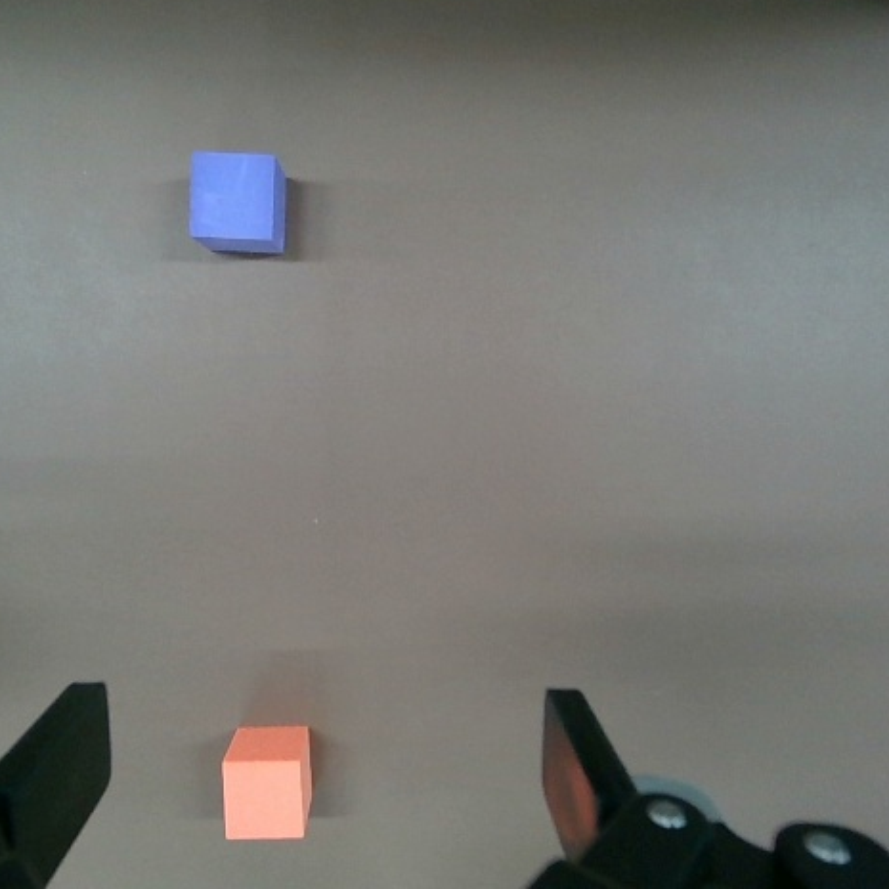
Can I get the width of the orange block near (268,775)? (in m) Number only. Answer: 0.067
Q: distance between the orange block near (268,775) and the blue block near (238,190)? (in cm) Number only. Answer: 44.1
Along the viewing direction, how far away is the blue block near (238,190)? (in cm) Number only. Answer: 52.8
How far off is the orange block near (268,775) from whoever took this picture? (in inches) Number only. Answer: 22.4
